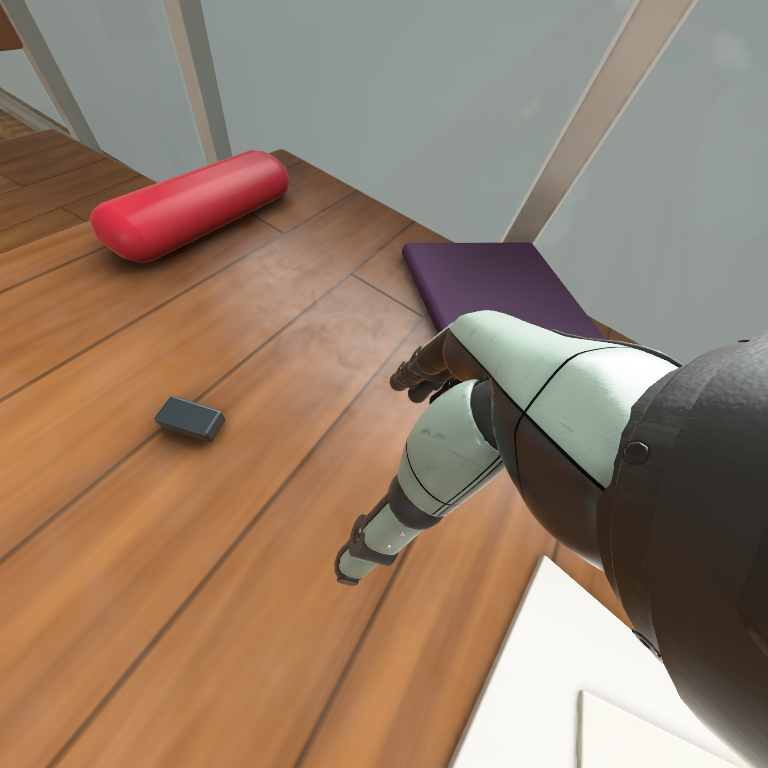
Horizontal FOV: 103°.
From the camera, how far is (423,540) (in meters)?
0.268

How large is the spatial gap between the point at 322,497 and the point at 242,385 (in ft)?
0.458

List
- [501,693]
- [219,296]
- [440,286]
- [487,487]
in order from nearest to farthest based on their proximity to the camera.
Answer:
[501,693] < [487,487] < [219,296] < [440,286]

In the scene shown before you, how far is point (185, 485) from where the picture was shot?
256mm

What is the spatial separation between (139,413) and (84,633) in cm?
16.0

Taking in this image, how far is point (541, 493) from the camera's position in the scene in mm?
64

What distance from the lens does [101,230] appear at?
0.328 m

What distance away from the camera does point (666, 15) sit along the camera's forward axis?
0.337 metres

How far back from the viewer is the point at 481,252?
47.6 centimetres

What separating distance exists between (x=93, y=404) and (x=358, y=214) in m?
0.436

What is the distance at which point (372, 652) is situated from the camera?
0.223 m

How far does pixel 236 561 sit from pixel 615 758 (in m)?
0.297

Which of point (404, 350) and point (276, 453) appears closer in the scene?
point (276, 453)

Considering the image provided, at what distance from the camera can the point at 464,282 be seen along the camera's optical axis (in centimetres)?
43.0

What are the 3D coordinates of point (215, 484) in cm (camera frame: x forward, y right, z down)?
(26.0, -14.4, 8.6)

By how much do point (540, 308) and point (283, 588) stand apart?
44.4 cm

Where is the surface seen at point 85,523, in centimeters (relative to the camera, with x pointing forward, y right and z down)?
(23.1, -22.5, 10.5)

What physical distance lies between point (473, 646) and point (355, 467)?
6.52 inches

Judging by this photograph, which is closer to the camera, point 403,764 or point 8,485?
point 403,764

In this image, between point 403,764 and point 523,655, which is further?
point 523,655

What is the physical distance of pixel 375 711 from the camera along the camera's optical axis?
0.681 ft

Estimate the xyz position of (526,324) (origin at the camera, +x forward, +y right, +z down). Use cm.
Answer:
(10.2, 4.7, -2.0)

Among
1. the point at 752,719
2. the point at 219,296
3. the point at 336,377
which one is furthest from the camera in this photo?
the point at 219,296
